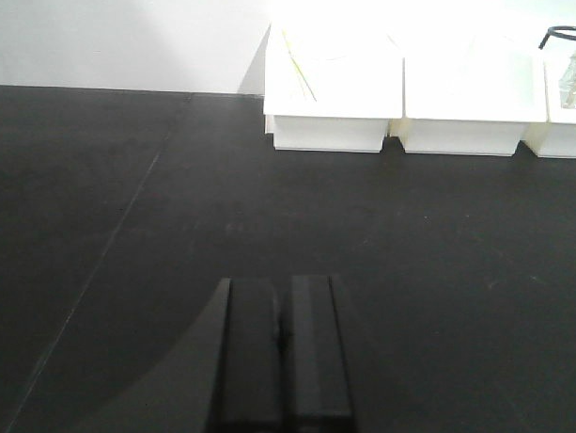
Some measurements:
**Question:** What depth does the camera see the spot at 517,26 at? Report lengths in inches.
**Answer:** 26.8 in

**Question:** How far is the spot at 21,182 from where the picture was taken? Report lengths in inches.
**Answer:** 18.7 in

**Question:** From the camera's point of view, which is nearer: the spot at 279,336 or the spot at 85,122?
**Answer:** the spot at 279,336

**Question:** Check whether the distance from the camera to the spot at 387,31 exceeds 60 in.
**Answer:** no

